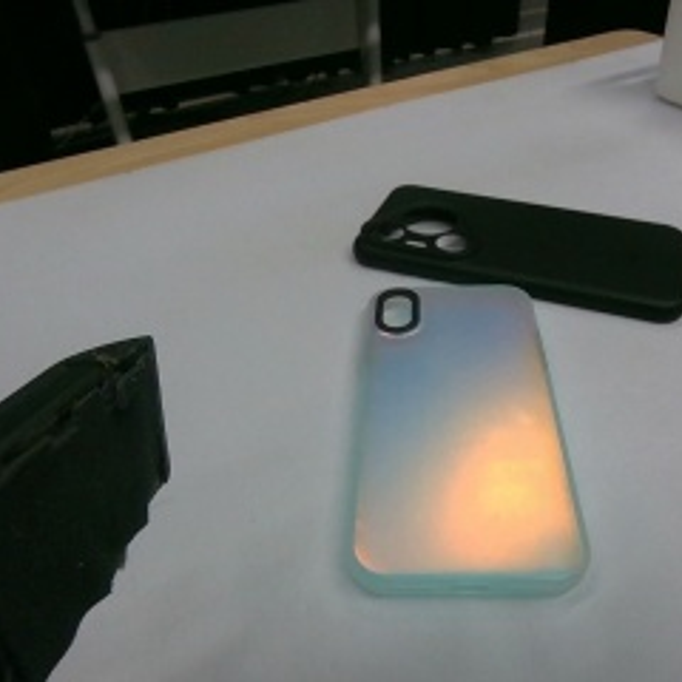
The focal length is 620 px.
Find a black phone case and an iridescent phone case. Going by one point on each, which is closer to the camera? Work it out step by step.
Black phone case: at (592, 262), depth ≈ 30.4 cm
Iridescent phone case: at (464, 510), depth ≈ 20.1 cm
Depths: 20.1 < 30.4
Answer: iridescent phone case
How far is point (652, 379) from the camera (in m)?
0.256
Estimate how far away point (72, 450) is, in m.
0.069
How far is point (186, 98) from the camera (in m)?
2.052
